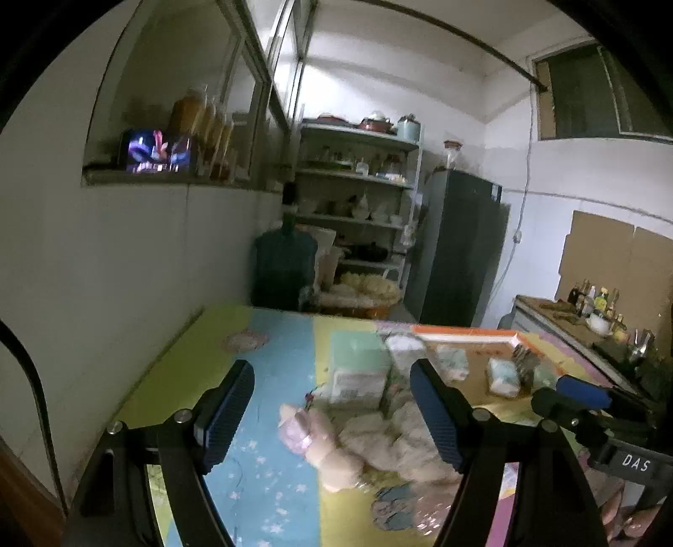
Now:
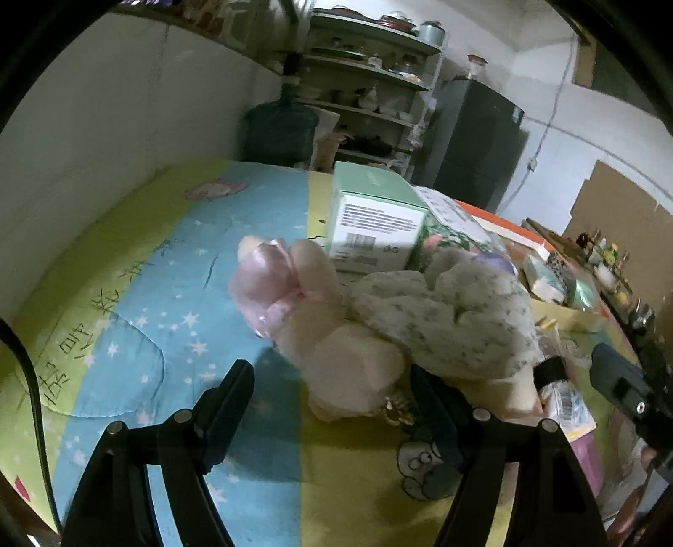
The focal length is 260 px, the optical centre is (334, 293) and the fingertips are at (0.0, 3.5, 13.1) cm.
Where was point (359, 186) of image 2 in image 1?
[345, 357]
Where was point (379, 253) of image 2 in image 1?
[361, 398]
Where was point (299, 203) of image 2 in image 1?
[308, 355]
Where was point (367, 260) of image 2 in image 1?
[354, 402]
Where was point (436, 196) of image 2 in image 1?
[404, 343]
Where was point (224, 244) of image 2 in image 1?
[263, 393]
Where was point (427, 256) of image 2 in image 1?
[389, 398]
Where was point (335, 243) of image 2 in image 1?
[334, 395]
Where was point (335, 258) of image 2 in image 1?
[334, 403]
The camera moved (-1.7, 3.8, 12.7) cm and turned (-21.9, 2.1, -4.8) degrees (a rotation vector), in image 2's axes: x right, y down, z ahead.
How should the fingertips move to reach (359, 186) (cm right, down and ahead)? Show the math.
Match in image 1: (345, 357)
Lens distortion: too large to triangulate
Estimated depth ≈ 17.1 cm
Right of the camera ≈ 1.8 cm
Down from the camera ≈ -7.5 cm
From the fingertips = (right, down, depth) - fingertips = (1.8, -7.5, 17.1) - (0.0, 3.5, 13.1) = (1.8, -11.0, 4.0) cm
Is that point where the fingertips would close? no
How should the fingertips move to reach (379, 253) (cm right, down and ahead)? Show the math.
Match in image 1: (361, 398)
Lens distortion: too large to triangulate
Estimated depth ≈ 18.4 cm
Right of the camera = (x - centre x) · depth / focal length = (379 - 334) · 18.4 / 260 = 3.2 cm
Down from the camera = (y - centre y) · depth / focal length = (253 - 293) · 18.4 / 260 = -2.8 cm
From the fingertips = (right, down, depth) - fingertips = (3.2, -2.8, 18.4) - (0.0, 3.5, 13.1) = (3.2, -6.3, 5.3) cm
Is that point where the fingertips would close? no
